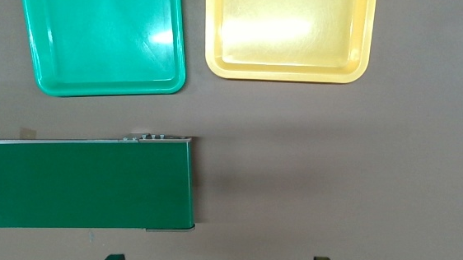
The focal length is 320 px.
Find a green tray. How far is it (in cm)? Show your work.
Location: (103, 9)
Edge pixels: (26, 23), (180, 19)
Size in the image = √((180 − 26)² + (23 − 19)²) = 154 px
Physical size ≈ 24.9 cm
Depth = focal length × physical size ÷ size in the image = 320 × 24.9 ÷ 154 = 51.7 cm
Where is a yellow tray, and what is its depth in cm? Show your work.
Location: (292, 11)
Edge pixels: (206, 16), (373, 16)
Size in the image = 373 − 206 = 167 px
Physical size ≈ 26.6 cm
Depth = focal length × physical size ÷ size in the image = 320 × 26.6 ÷ 167 = 51.0 cm
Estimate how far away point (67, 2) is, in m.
0.524
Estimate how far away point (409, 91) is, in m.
0.550
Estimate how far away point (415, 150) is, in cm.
57.4
